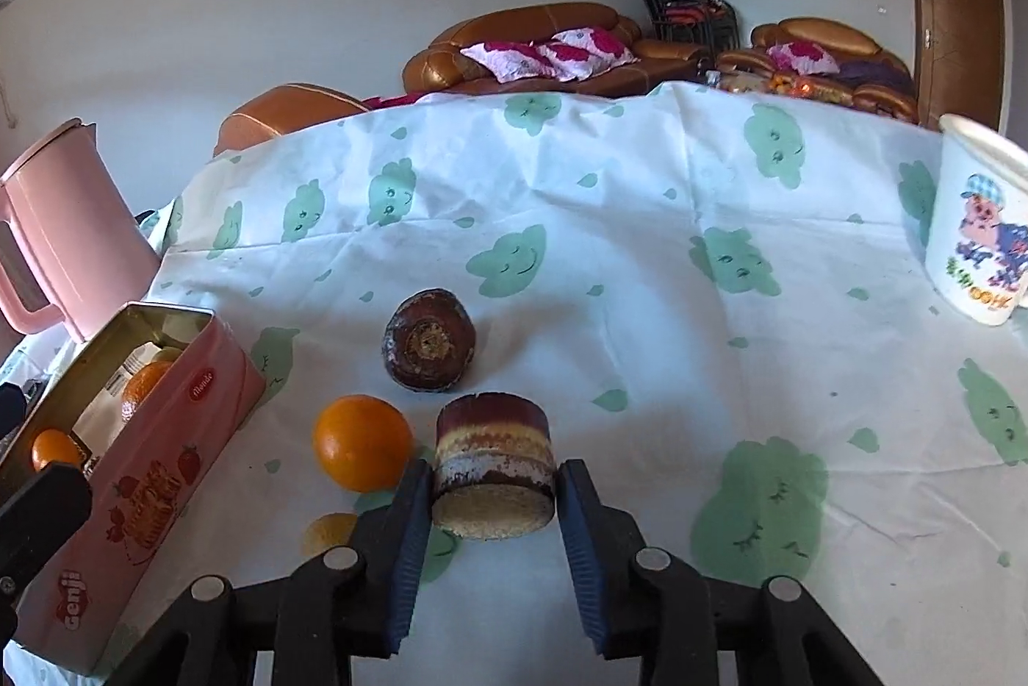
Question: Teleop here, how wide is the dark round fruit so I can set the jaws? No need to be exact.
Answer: It measures about 4 centimetres.

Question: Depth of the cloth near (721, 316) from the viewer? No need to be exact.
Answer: Estimated at 18 centimetres.

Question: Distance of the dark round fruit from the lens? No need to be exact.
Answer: Roughly 18 centimetres.

